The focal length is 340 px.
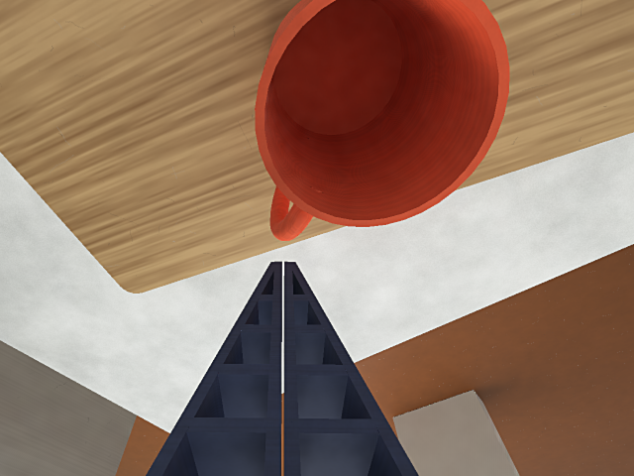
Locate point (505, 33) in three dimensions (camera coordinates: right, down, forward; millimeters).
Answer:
(98, -109, 196)

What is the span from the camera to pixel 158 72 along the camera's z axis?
18.6 centimetres

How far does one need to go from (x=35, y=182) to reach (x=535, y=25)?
31.7 centimetres

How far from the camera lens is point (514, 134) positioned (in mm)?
229

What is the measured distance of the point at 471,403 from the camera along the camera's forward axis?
5.822ft

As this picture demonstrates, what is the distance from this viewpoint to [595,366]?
1.764 m

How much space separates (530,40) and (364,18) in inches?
3.64

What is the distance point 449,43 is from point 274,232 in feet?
0.326

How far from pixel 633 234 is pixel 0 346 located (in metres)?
0.680

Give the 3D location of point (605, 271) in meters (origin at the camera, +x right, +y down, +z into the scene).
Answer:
(1.057, 0.124, 1.416)

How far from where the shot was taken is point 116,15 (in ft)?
0.555

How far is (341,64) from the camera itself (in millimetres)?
192

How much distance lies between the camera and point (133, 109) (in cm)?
19.6

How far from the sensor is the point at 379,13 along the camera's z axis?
18.0 cm
